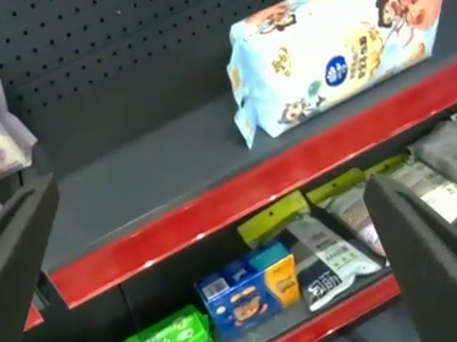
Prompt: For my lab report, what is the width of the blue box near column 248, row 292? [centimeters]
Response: 15.7 cm or so.

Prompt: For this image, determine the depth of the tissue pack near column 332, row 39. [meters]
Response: Its depth is about 0.365 m.

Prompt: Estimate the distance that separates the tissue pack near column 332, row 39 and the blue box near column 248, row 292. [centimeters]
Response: Looks like 39.3 cm.

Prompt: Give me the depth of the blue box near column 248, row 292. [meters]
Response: The camera is 0.628 m from the blue box near column 248, row 292.

